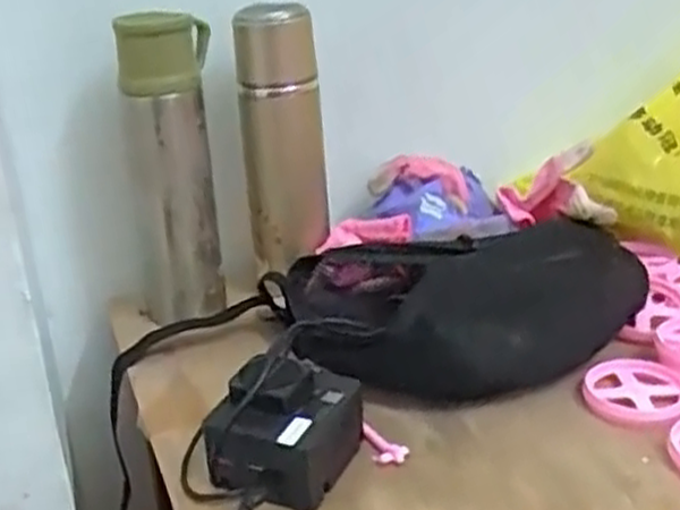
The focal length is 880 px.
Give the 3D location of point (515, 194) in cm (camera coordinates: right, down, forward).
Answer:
(15.5, -5.4, 78.9)

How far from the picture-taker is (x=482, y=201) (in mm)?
808

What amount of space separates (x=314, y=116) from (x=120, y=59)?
7.35 inches

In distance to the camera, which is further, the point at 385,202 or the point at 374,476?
the point at 385,202

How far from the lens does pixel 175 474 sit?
0.531 metres

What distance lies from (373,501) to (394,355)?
140 mm

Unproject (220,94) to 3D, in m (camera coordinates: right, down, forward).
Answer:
(-0.105, -0.141, 0.769)

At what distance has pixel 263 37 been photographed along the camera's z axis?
68.6cm

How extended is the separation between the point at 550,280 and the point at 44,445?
39.2 cm

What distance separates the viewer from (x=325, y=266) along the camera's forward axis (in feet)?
2.302

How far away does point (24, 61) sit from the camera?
593 millimetres

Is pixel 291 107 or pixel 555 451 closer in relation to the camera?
pixel 555 451

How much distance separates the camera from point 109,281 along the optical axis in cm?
99.1

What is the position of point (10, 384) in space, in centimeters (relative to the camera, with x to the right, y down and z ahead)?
(-22.7, 9.0, 59.7)

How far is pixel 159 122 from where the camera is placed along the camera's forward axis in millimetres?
651

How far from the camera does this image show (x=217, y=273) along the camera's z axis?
710mm

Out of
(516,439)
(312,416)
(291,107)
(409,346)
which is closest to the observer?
(312,416)

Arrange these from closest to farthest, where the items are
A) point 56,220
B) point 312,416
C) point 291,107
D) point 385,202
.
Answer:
1. point 312,416
2. point 291,107
3. point 385,202
4. point 56,220

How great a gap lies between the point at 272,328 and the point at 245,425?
0.226 m

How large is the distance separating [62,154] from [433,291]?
371 mm

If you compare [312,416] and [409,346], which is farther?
[409,346]

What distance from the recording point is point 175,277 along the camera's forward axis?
70.5 cm

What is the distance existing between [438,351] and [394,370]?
0.035 metres
